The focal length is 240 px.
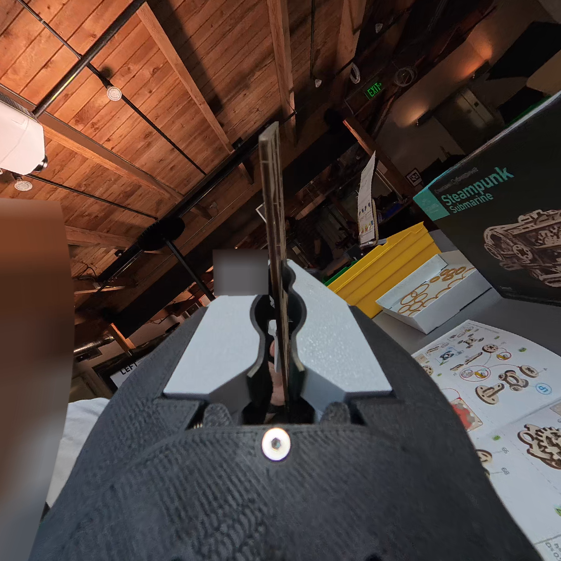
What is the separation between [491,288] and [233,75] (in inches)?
154.58

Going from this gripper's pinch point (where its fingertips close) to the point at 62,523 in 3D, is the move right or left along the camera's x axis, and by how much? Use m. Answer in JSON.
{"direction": "left", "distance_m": 0.038}

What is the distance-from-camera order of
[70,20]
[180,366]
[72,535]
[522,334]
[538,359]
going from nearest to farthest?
[72,535] < [180,366] < [538,359] < [522,334] < [70,20]

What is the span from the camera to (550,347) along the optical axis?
0.20 meters

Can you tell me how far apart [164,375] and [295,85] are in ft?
16.73

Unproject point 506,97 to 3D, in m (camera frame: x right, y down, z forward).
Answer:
(3.759, -3.044, 3.920)

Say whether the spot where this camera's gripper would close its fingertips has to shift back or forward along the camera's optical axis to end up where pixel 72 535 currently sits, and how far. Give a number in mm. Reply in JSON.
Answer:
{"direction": "back", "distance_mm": 114}

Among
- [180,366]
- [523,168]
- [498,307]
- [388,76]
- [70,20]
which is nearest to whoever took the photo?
[180,366]

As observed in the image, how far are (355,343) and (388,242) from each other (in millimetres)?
733

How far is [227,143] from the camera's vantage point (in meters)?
3.63

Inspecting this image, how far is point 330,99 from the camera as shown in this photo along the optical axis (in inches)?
189.93

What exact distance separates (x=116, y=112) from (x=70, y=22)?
75.4cm

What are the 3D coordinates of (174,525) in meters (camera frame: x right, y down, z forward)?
(-0.018, 0.042, 0.040)

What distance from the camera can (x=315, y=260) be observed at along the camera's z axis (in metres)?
4.92

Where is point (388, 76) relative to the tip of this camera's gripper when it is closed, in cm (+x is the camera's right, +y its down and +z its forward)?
(213.2, -402.0, 449.2)

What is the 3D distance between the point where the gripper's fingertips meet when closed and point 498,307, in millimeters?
309

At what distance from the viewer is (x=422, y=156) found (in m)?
4.84

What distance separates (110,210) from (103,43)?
93.73 inches

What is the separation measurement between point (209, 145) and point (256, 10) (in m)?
1.68

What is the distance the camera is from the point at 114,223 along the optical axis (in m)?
3.82

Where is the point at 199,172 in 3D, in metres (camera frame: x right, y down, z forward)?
(-1.445, -1.925, 4.196)

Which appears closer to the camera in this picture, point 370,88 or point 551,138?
point 551,138

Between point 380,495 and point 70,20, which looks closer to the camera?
point 380,495

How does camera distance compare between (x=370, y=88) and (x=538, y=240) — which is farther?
(x=370, y=88)

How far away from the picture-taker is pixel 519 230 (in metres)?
0.21

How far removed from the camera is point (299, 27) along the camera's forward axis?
10.190ft

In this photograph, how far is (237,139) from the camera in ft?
13.59
